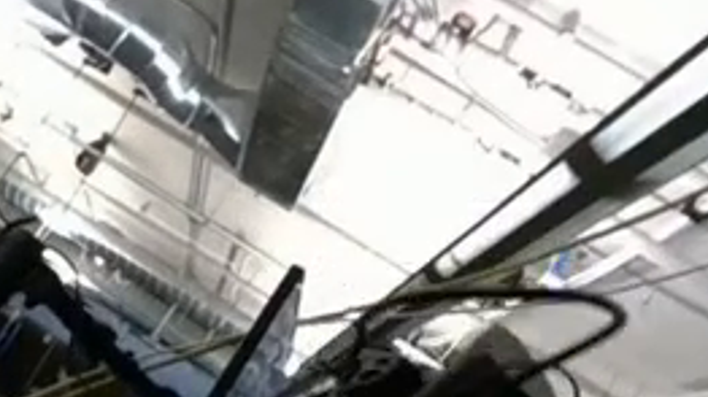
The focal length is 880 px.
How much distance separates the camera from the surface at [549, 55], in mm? 2962
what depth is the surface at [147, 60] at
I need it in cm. 363.4
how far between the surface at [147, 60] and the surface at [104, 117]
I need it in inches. 49.9
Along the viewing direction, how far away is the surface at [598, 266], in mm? 3707
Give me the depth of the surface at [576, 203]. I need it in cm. 220.9
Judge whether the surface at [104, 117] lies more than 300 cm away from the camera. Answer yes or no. yes
